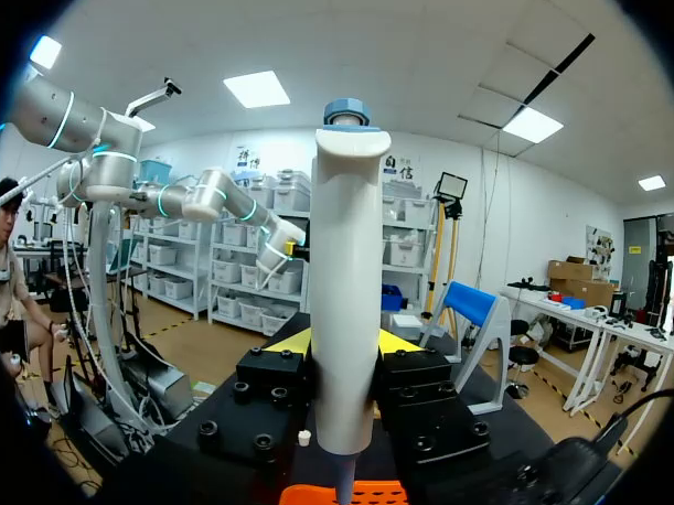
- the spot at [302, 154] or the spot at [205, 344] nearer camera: The spot at [205, 344].
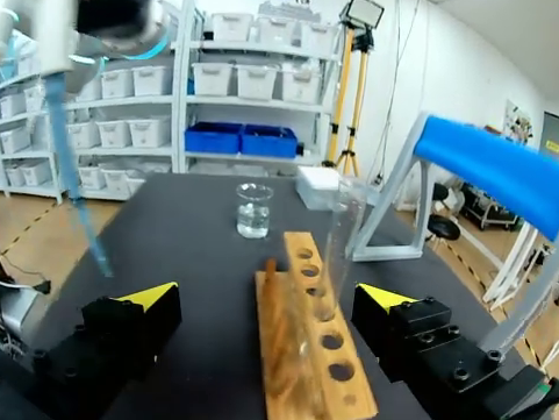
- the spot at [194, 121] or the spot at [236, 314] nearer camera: The spot at [236, 314].
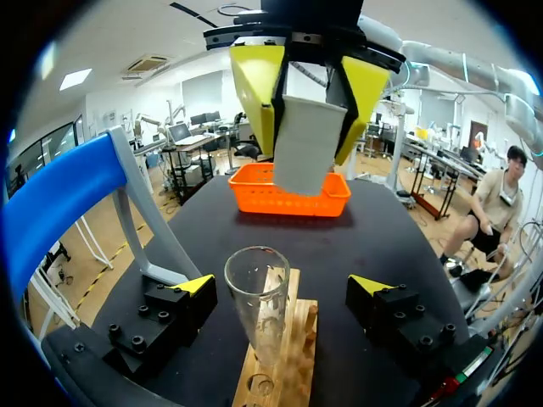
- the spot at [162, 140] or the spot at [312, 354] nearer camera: The spot at [312, 354].
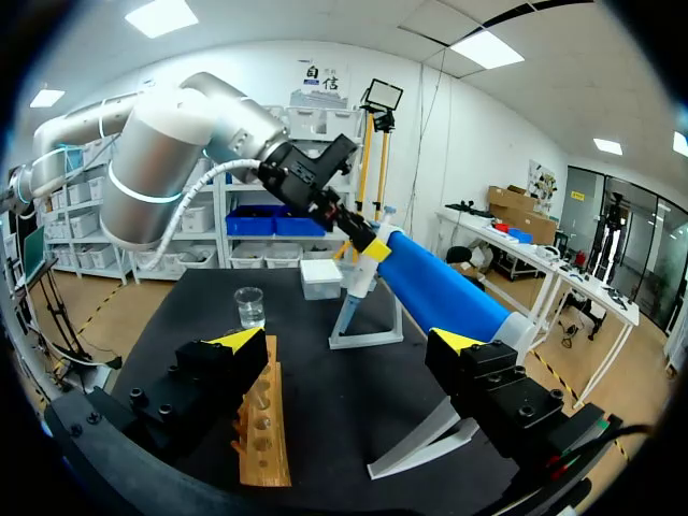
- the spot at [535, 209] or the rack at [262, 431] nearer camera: The rack at [262, 431].
